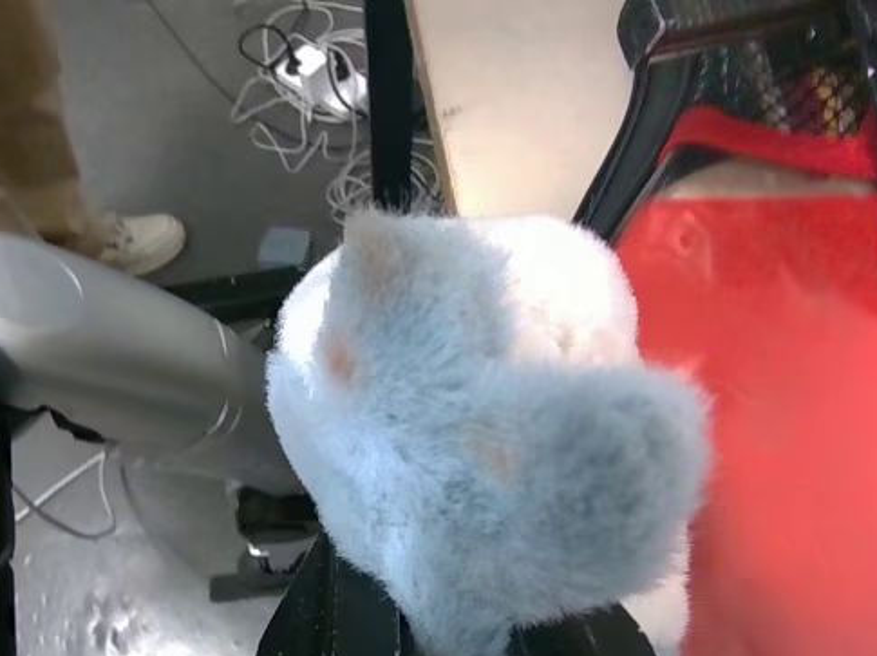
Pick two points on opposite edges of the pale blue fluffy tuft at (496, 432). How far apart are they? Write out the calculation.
Physical span ≈ 4.0 cm
Edge pixels: (359, 209), (603, 606)
Span in pixels = √((603 - 359)² + (606 - 209)²) = 466 px
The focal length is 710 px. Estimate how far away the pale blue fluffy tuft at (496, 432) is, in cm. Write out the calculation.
Depth = focal length · physical span / span in pixels = 710 · 4.0 / 466 = 6.1 cm
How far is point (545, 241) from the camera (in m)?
0.071
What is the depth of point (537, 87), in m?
0.203
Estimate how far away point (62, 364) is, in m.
0.334
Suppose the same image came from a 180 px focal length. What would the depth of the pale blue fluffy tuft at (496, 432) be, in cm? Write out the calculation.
Depth = focal length · physical span / span in pixels = 180 · 4.0 / 466 = 1.5 cm
